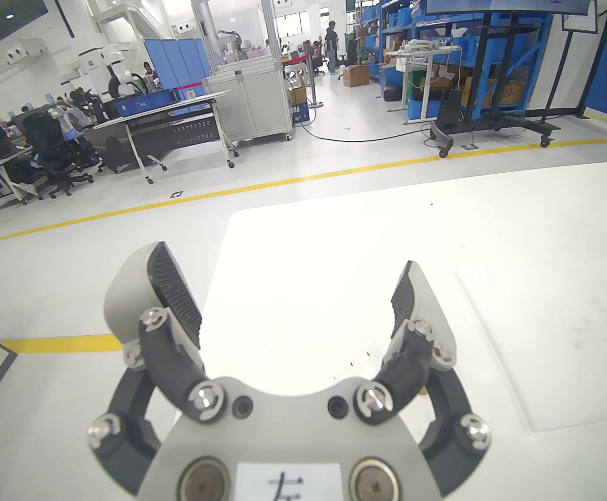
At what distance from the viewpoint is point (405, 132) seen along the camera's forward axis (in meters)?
2.510

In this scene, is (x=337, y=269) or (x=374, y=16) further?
(x=374, y=16)

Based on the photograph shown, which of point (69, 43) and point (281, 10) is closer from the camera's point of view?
point (69, 43)

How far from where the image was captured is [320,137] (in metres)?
2.859

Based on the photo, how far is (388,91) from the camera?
3.625 meters

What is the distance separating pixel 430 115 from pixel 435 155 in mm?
1064

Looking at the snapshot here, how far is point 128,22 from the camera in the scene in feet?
11.636

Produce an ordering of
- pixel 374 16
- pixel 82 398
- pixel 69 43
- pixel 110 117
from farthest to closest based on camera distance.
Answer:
pixel 374 16, pixel 69 43, pixel 110 117, pixel 82 398

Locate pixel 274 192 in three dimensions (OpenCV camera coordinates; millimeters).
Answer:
(-182, -528, 2044)

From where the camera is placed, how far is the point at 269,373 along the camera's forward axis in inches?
10.76

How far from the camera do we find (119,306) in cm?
8.1

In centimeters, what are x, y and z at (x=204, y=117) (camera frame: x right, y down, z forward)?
(-102.2, -150.2, 250.5)

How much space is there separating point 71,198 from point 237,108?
2.543 metres

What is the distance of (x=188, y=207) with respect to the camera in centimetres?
210.2

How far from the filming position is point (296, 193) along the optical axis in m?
1.972

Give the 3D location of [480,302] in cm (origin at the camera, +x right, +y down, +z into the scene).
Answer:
(23.9, 6.6, 28.2)

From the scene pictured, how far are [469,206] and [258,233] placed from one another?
0.408 meters

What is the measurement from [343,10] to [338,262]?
6898mm

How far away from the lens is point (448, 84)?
2.382 m

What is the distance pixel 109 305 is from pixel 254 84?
333.5cm

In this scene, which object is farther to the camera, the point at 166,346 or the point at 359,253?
the point at 359,253

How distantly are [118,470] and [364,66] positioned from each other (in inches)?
246.23

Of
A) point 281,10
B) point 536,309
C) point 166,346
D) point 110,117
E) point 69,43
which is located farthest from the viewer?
point 281,10
